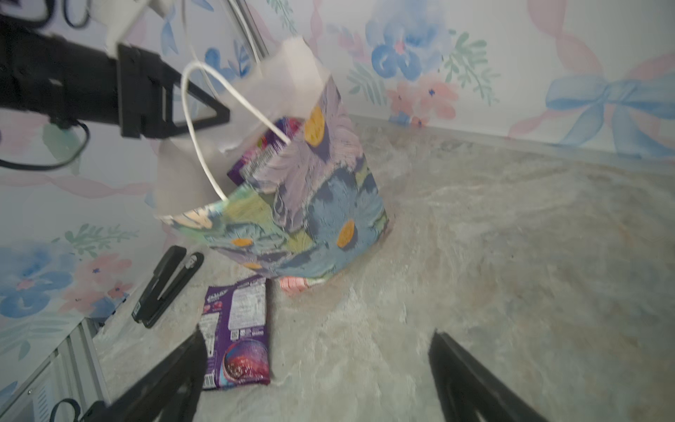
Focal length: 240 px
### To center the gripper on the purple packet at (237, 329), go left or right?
Pretty sure it's left.

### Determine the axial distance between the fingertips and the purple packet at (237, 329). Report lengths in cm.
Approximately 18.8 centimetres.

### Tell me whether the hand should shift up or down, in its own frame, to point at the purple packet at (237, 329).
The gripper should go down.

